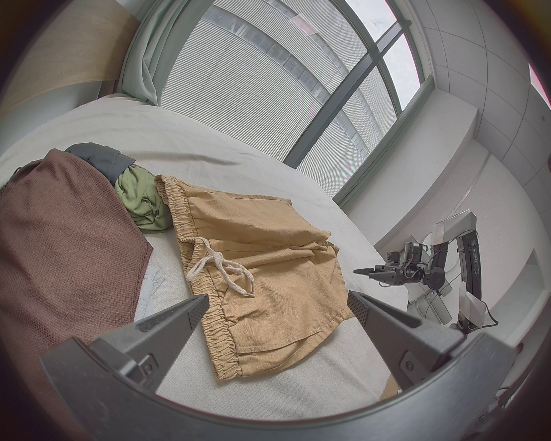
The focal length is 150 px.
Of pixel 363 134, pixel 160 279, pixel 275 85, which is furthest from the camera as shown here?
pixel 363 134

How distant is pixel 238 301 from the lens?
0.618 feet

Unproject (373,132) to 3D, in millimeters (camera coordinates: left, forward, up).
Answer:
(-1284, 1525, 1138)

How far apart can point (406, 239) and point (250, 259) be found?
2.68 m

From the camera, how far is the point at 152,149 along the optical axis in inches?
12.08

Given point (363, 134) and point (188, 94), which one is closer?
point (188, 94)

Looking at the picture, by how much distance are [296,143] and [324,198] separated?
0.66 meters

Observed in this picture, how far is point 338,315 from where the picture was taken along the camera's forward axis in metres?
0.24

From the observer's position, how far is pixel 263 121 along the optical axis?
1102mm

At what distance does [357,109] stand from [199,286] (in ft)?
6.37

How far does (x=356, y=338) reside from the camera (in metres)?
0.26

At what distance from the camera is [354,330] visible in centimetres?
27.3

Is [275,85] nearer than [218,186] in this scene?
No

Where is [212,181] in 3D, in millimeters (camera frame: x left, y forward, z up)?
(170, 384, 108)

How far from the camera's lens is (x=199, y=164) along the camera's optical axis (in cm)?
40.5

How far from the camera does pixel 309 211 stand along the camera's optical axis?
2.252 ft

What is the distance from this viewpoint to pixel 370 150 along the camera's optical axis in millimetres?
1724

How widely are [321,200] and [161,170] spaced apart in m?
0.96

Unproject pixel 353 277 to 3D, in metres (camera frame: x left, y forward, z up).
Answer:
(-0.274, 0.459, -0.196)

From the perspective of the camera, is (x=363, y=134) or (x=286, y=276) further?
(x=363, y=134)

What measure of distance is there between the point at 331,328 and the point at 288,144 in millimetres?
1494

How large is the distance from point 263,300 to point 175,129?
2.401 feet

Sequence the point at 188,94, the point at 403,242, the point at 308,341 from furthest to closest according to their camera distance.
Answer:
1. the point at 403,242
2. the point at 188,94
3. the point at 308,341
